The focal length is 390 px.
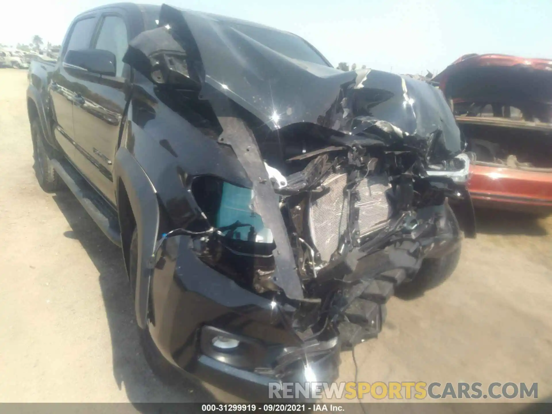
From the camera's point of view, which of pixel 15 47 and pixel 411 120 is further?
pixel 15 47

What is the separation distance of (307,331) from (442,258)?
169 cm

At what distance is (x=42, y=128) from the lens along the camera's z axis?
4160mm

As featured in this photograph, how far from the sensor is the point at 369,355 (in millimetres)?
2436

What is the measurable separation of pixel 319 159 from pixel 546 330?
2.18 meters

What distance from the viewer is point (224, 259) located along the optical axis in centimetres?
147

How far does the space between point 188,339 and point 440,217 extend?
197 centimetres

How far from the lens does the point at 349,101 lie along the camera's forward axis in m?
2.50

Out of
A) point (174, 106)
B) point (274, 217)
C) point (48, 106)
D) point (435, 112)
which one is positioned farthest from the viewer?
point (48, 106)

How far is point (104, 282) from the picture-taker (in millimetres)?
2844

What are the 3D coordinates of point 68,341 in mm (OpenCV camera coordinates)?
(-1196, 777, 2268)

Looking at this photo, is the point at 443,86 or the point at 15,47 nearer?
the point at 443,86

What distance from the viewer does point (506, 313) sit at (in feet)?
9.73

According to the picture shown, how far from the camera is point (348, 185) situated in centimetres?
220

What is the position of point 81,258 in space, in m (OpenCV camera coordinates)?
(-1.55, 0.41, 3.12)

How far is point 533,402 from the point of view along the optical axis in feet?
7.21

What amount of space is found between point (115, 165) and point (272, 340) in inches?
49.5

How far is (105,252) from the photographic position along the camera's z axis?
3.24 meters

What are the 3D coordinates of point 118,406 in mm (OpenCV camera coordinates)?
(-767, 974, 1921)

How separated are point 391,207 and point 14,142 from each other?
20.6 ft

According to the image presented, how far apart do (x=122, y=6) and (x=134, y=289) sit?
199cm

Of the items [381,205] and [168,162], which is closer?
[168,162]

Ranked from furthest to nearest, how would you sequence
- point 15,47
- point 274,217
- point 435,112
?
point 15,47 > point 435,112 > point 274,217
